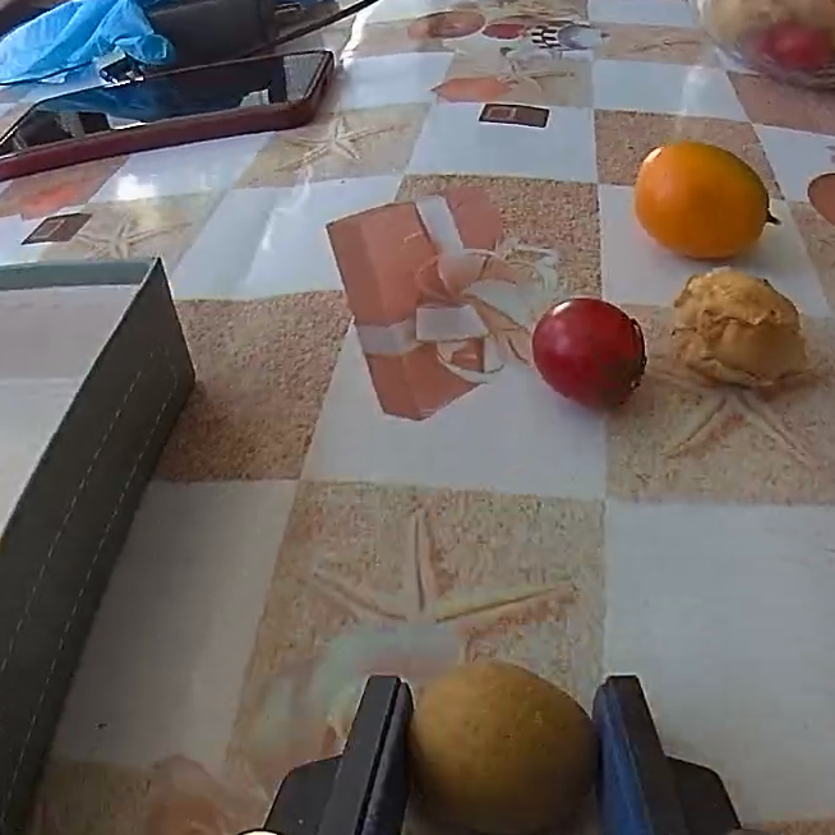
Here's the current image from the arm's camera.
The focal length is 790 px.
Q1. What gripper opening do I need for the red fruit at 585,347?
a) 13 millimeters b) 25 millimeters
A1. b

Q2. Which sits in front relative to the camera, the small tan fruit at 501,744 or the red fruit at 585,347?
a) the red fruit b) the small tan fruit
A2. b

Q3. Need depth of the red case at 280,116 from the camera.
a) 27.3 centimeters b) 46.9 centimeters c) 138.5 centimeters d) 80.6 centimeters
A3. a

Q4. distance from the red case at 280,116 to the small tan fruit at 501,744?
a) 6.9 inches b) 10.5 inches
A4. b

